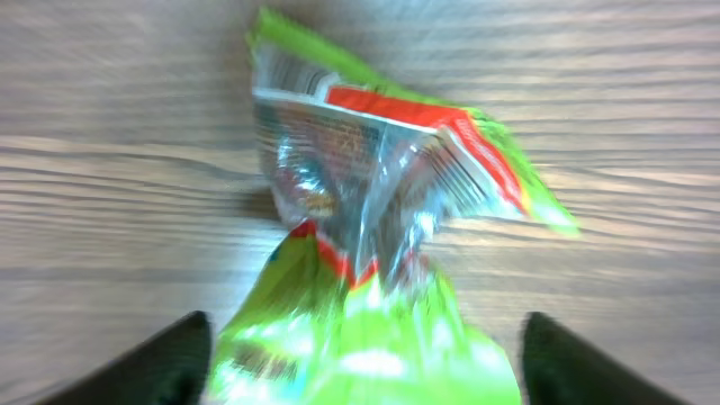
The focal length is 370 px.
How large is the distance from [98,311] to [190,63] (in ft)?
0.530

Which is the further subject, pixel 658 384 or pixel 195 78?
pixel 658 384

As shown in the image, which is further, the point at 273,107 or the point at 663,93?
the point at 663,93

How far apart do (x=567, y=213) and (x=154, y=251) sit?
23.5cm

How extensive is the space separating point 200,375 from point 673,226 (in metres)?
0.267

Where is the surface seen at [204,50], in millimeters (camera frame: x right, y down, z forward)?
(-68, -67, 157)

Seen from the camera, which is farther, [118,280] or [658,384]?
[658,384]

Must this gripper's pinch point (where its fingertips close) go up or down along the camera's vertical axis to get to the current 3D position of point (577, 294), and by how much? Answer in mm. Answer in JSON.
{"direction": "down", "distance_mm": 26}

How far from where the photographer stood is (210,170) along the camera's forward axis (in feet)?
0.599

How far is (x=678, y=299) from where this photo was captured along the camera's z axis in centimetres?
25.1

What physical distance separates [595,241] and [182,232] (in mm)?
241

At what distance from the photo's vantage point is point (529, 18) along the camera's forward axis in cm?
16.1

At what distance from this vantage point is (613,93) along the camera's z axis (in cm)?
18.0

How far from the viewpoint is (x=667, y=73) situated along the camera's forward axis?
0.581ft

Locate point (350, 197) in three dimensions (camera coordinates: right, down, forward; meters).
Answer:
(-0.004, -0.003, 0.142)

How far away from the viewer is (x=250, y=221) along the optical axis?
0.197m

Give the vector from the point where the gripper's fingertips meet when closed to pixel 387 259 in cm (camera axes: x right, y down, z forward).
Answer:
(1.1, -1.2, 4.8)

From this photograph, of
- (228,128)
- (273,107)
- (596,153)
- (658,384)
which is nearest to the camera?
(273,107)

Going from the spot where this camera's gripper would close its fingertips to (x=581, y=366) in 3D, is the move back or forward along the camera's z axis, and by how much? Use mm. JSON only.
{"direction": "back", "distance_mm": 29}

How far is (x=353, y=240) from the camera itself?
0.146m

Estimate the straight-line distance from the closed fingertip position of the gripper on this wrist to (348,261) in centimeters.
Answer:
5.5

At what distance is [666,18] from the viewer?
6.52 inches

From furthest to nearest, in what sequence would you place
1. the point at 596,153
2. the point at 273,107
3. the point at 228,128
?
the point at 596,153 > the point at 228,128 > the point at 273,107

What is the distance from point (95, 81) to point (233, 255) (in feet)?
0.347

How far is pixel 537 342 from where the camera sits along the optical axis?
0.260 feet

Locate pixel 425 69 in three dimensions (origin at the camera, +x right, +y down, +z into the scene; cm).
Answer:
(3.0, -6.2, 16.8)

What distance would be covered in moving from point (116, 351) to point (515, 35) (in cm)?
29.3
